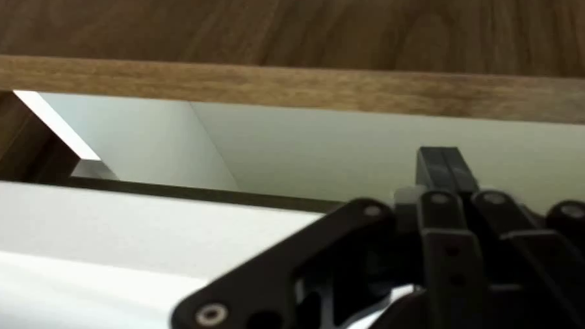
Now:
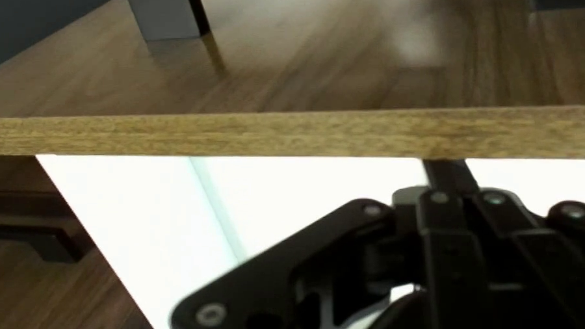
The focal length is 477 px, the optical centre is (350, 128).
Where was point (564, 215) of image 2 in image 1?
on the gripper
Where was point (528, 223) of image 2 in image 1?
on the gripper
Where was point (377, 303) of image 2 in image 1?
on the gripper
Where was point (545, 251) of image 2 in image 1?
on the gripper
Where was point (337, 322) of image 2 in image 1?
on the gripper
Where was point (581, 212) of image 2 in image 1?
on the gripper
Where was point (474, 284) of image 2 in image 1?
on the gripper
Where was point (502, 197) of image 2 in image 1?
on the gripper
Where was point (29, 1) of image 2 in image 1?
out of view
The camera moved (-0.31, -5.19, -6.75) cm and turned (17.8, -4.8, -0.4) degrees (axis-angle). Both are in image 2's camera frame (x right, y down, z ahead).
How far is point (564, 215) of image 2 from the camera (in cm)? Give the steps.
In image 1: it moves with the camera, so can't triangulate
Depth: about 11.9 cm
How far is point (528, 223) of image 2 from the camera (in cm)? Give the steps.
In image 1: it moves with the camera, so can't triangulate
Depth: about 11.5 cm
